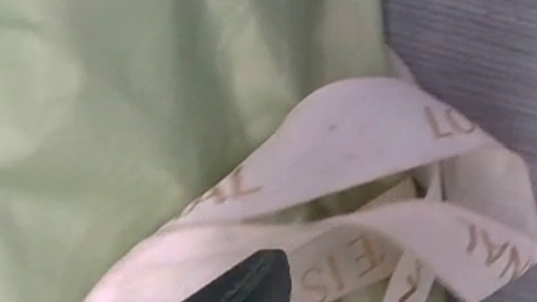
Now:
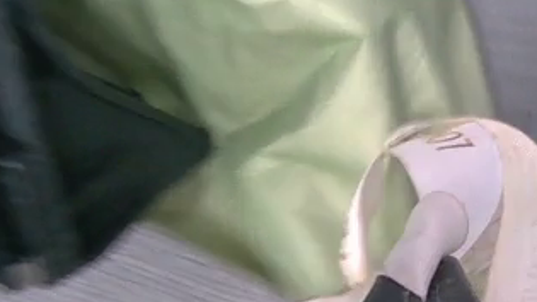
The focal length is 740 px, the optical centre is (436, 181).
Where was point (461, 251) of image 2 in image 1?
moved
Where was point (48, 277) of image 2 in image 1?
moved
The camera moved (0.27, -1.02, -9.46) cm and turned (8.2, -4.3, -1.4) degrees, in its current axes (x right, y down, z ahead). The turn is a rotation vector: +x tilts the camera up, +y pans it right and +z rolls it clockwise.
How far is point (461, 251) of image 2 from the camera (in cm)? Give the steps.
Match in image 1: it moved, so can't triangulate
Depth: about 14.7 cm
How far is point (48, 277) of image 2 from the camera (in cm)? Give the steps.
Match in image 1: it moved, so can't triangulate
Depth: about 22.5 cm
